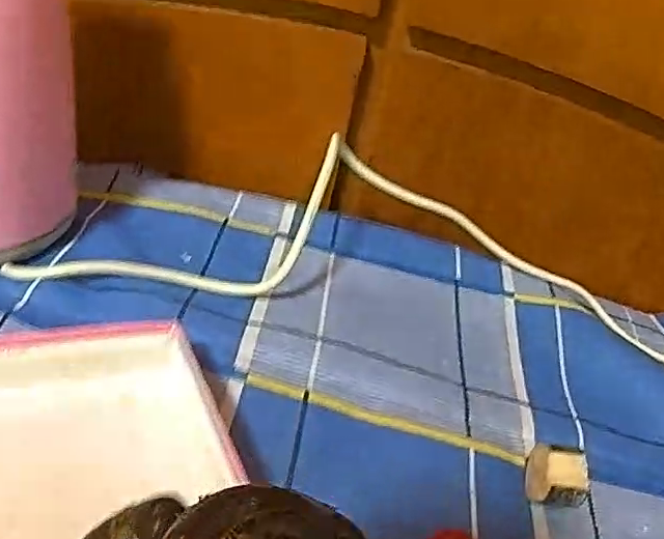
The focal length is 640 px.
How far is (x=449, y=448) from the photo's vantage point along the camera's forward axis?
0.333m

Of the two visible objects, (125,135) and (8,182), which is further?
(125,135)

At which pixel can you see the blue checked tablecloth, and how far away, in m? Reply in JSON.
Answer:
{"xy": [374, 332], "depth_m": 0.397}

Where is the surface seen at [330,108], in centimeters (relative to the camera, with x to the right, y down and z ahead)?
(0.1, -12.9, 49.6)

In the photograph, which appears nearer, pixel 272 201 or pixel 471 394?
pixel 471 394

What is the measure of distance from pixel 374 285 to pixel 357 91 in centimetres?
16.2

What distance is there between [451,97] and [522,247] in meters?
0.145

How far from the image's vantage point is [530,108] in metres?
0.483

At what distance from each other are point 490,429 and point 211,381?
0.532 ft

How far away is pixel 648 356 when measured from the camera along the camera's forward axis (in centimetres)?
43.7

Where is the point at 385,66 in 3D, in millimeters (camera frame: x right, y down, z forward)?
(44, -160, 482)

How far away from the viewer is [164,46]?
47.5 cm

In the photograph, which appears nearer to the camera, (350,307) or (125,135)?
(350,307)

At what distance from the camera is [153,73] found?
485 mm

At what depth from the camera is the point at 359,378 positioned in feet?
1.171

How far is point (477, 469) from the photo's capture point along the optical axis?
1.065 feet

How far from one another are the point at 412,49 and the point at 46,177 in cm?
28.4

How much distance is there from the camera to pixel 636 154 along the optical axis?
48.9 cm
